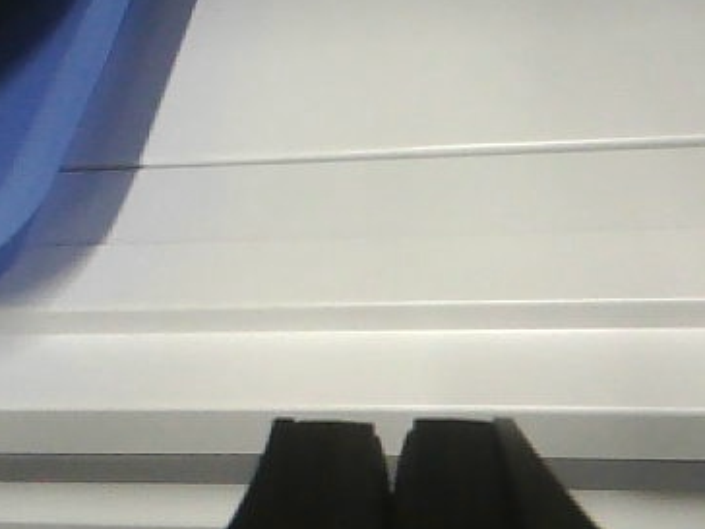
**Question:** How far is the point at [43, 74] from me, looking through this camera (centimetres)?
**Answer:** roughly 32.9 centimetres

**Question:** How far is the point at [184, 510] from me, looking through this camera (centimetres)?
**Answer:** roughly 27.9 centimetres

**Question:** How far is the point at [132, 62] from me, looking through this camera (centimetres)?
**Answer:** roughly 33.6 centimetres

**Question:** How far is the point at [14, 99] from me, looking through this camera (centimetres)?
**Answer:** roughly 32.3 centimetres

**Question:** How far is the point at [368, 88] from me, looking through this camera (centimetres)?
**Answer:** roughly 31.0 centimetres

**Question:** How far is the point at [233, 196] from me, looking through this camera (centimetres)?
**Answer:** roughly 28.9 centimetres

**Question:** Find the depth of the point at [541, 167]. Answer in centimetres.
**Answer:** roughly 27.3 centimetres

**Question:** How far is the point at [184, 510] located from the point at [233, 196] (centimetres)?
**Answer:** roughly 9.2 centimetres

